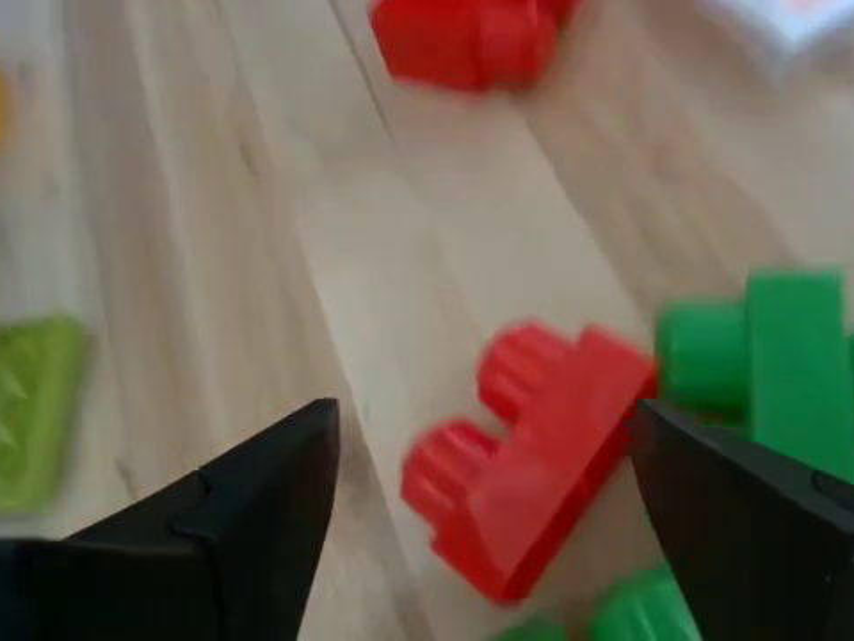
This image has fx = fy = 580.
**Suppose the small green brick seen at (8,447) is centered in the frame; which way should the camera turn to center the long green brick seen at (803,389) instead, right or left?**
Right.

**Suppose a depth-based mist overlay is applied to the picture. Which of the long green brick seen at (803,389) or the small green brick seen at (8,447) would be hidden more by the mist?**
The small green brick.

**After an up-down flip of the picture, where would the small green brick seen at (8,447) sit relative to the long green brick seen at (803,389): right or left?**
Left.

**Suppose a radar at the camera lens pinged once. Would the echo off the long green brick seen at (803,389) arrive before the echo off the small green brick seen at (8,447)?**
Yes.

